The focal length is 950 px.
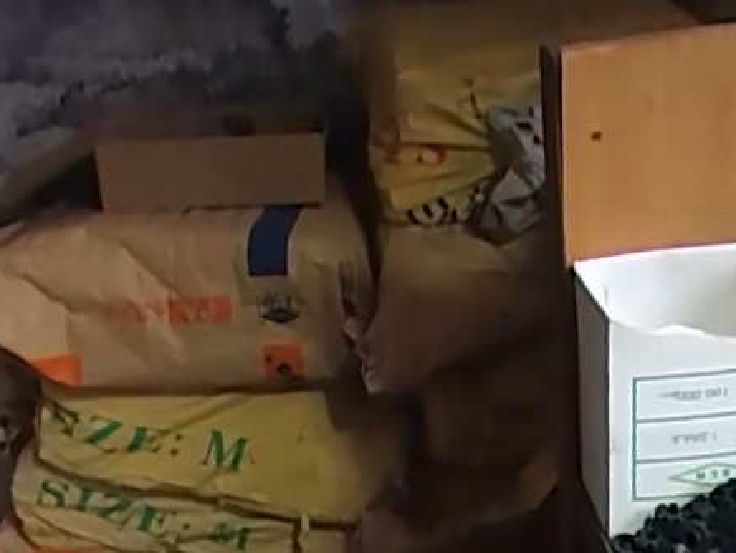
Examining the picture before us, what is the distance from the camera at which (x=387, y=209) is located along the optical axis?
1.08 metres

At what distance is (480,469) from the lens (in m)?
1.12

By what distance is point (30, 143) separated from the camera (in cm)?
151.5

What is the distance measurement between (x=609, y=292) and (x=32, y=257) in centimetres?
70.4

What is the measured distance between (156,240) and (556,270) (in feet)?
1.45

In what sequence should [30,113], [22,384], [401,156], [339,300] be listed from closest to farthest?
[339,300]
[401,156]
[22,384]
[30,113]

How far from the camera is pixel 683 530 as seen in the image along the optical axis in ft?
1.77

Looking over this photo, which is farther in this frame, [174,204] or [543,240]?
[174,204]

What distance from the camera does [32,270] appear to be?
1.04 m

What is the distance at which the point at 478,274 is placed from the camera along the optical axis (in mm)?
1073

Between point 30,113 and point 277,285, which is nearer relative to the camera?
point 277,285

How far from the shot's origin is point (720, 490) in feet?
1.81

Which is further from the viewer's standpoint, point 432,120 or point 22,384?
point 22,384

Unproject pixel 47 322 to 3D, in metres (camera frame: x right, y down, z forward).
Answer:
(-0.353, 0.050, 1.034)

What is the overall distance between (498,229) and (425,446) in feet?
0.90

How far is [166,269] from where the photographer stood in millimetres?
1048

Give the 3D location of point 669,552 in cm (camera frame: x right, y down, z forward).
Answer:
(16.6, 15.2, 53.1)

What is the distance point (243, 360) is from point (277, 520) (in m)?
0.24

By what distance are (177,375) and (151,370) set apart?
0.03 metres

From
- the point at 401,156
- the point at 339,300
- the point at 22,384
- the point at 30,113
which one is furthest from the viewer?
the point at 30,113

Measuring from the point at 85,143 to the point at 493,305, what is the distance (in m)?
0.77

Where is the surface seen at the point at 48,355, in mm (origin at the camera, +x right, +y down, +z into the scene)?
(-352, 87, 1037)

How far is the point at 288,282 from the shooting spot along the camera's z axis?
3.353ft
